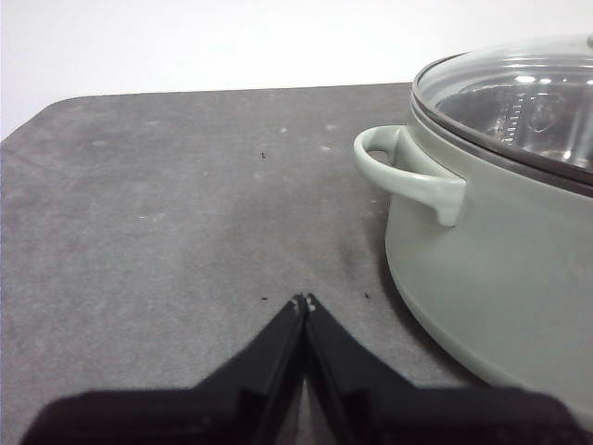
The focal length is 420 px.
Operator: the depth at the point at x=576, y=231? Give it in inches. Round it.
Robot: 6 inches.
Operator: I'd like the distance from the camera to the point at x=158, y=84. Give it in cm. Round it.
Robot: 73 centimetres.
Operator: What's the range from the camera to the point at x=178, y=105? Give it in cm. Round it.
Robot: 68 centimetres.
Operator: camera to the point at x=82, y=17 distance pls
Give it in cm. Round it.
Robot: 67 centimetres.
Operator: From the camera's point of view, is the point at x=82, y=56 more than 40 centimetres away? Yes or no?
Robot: Yes.
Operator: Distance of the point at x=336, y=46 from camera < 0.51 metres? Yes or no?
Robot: No.
